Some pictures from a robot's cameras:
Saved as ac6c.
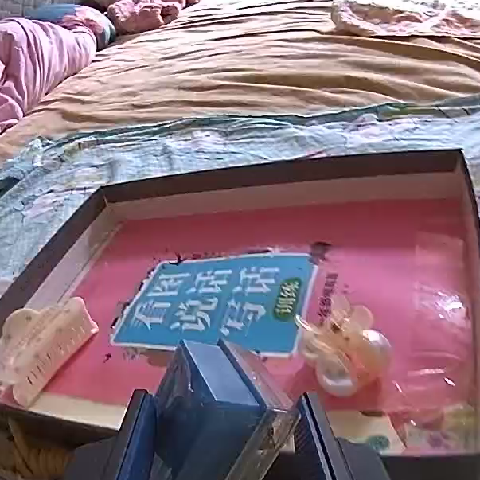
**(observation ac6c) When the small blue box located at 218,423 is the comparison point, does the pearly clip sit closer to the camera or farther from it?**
farther

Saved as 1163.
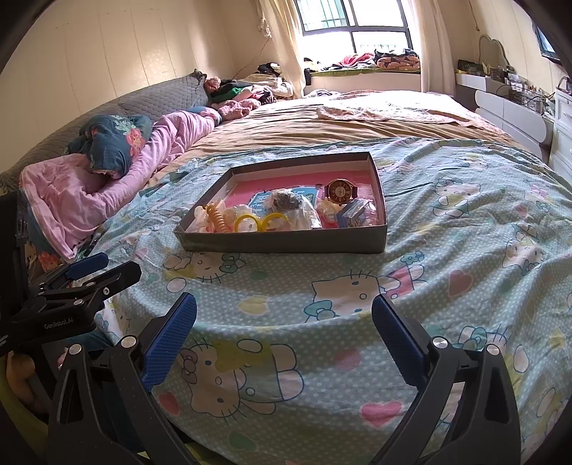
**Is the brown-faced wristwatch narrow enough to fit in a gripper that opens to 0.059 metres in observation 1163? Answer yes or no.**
yes

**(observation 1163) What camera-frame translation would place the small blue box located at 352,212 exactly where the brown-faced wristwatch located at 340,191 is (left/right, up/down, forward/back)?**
left 0.009 metres, then up 0.030 metres, then forward 0.022 metres

